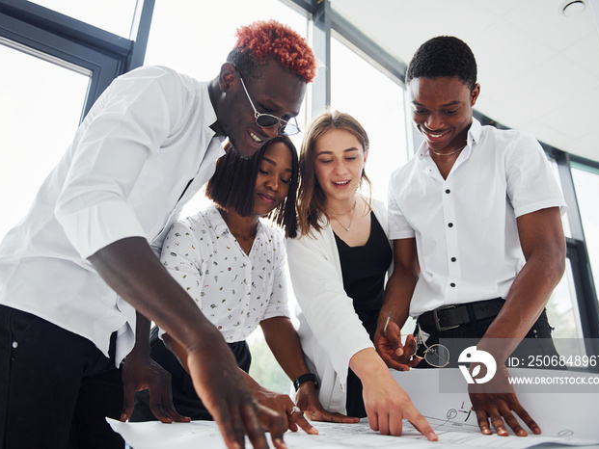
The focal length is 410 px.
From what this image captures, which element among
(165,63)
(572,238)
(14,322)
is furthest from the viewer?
(572,238)

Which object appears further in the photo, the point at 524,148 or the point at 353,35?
the point at 353,35

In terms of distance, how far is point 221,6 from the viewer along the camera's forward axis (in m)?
2.35

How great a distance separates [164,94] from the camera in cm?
80

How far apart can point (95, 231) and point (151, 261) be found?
9 centimetres

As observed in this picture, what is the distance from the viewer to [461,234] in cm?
124

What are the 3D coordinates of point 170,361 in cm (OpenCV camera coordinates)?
(-36, 38, 113)

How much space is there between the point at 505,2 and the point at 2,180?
10.4 feet

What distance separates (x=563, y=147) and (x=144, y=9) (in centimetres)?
454

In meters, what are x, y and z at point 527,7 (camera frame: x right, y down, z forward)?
(1.57, -1.50, 2.91)

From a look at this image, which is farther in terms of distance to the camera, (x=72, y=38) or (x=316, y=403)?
(x=72, y=38)

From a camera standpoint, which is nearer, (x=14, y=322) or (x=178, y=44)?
(x=14, y=322)

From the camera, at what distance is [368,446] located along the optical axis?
63 cm

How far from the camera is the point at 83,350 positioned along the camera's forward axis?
0.78 m

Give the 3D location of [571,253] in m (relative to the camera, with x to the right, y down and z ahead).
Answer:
(2.98, 0.32, 4.64)

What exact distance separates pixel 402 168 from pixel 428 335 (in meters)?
0.59

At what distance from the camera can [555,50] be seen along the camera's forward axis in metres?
3.25

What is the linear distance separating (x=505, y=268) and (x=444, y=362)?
0.31 m

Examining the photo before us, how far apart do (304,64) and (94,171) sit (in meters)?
0.65

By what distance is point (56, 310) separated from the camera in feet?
2.38

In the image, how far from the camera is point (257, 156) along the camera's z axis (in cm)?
130

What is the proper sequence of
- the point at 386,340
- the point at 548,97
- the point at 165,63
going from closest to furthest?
the point at 386,340
the point at 165,63
the point at 548,97

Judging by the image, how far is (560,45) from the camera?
10.5ft
